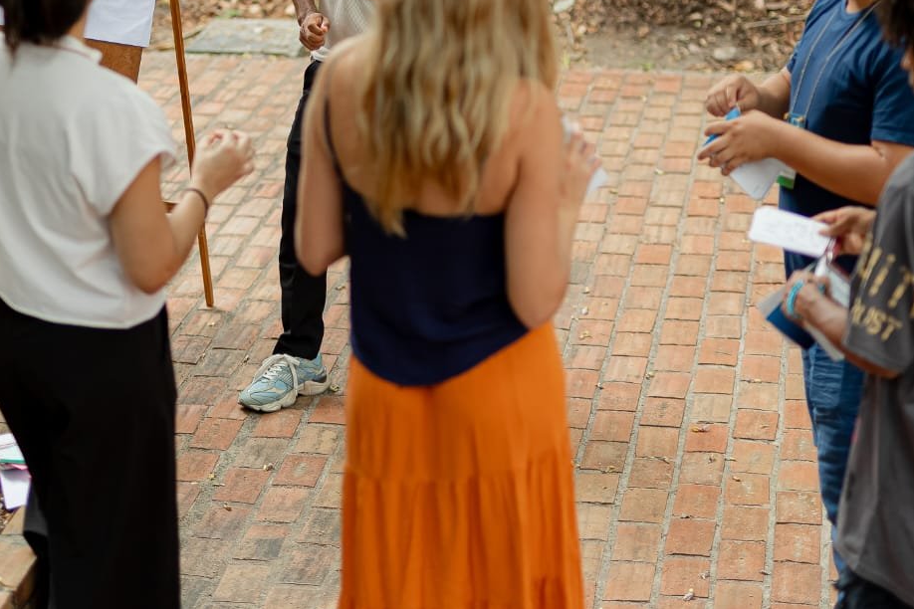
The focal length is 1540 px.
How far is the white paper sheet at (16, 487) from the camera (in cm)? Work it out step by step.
Opposite edges: (7, 464), (13, 511)
Real span ≈ 13.0 cm
Span in the image = sqrt((13 - 7)^2 + (511 - 464)^2) = 47 px
Distance from the camera = focal length * real span / span in the image = 1540 * 13.0 / 47 = 426.0 cm
